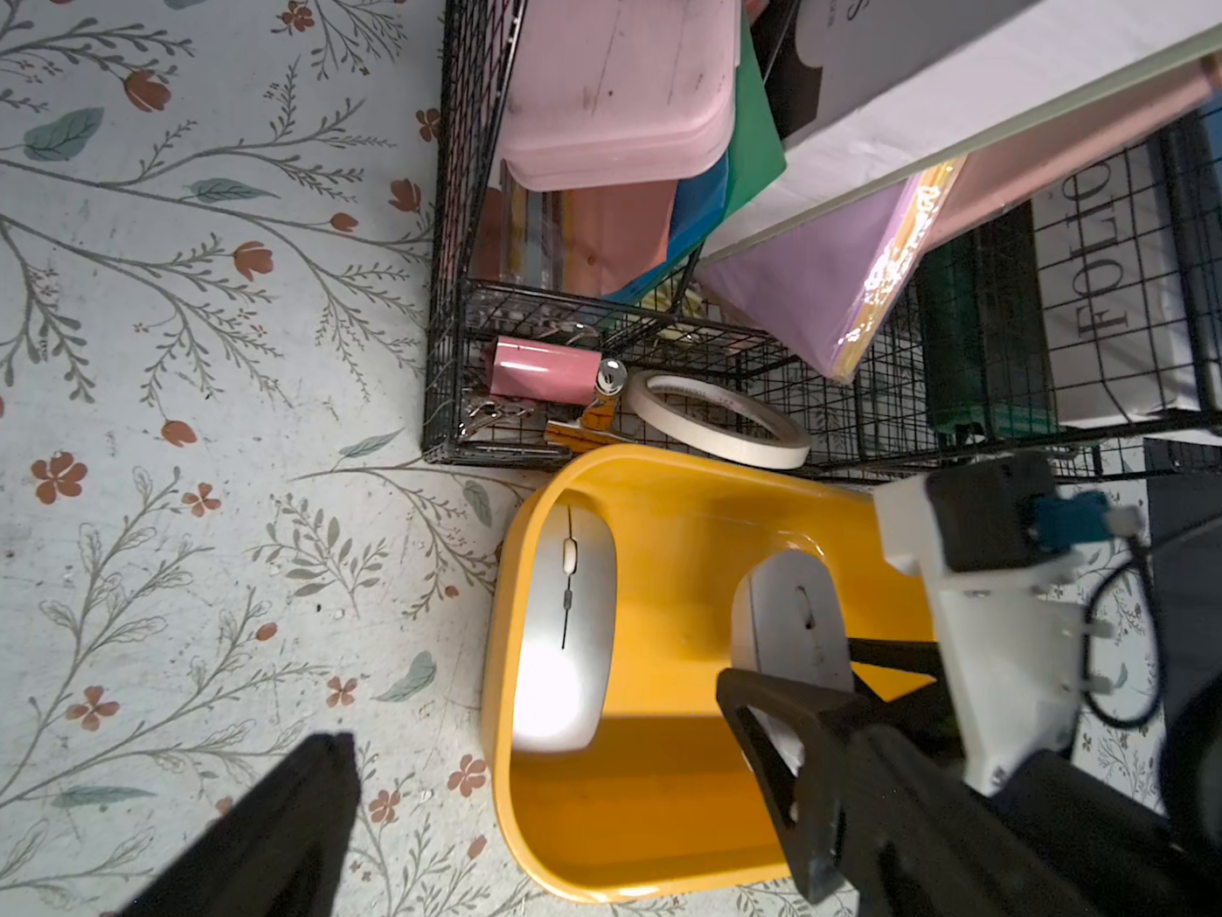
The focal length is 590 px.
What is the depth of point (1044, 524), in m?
0.180
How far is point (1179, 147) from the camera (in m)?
0.183
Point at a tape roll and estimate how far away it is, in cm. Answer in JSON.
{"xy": [782, 452], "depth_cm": 26.1}
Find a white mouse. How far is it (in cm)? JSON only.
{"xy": [572, 579], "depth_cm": 26.8}
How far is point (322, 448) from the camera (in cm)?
25.8
